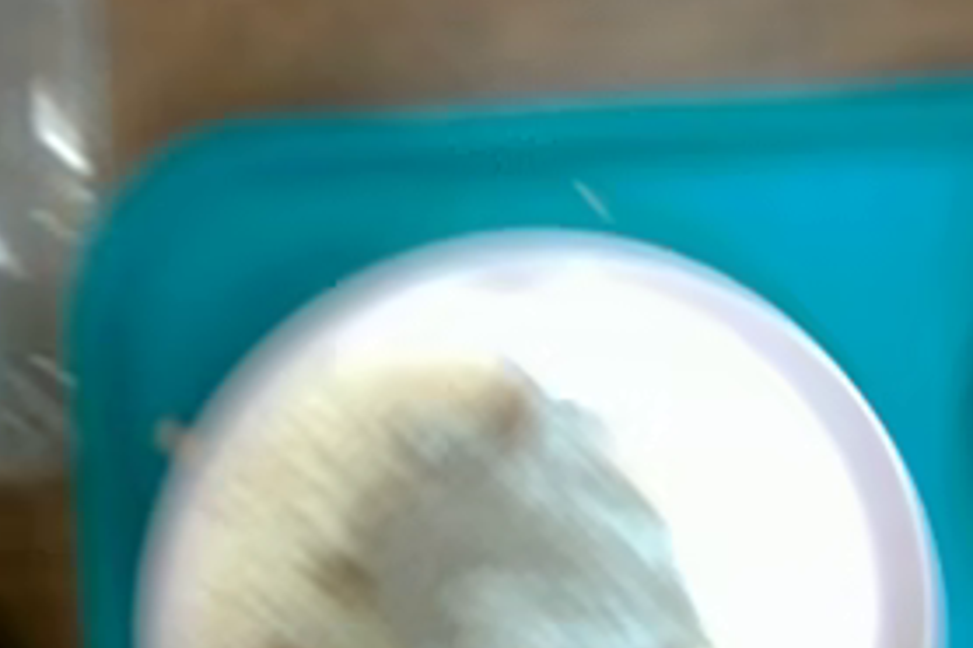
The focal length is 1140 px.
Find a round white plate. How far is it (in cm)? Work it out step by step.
Pixel: (754, 450)
Edges: (141, 609), (939, 609)
Apparent size = 939 - 141 = 798 px
Real size ≈ 18.8 cm
Depth = focal length · real size / apparent size = 1140 · 18.8 / 798 = 26.9 cm
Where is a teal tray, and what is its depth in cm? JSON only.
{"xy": [911, 204], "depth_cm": 28.3}
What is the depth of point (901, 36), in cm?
28.5
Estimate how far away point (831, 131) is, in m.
0.276
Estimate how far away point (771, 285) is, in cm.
28.3
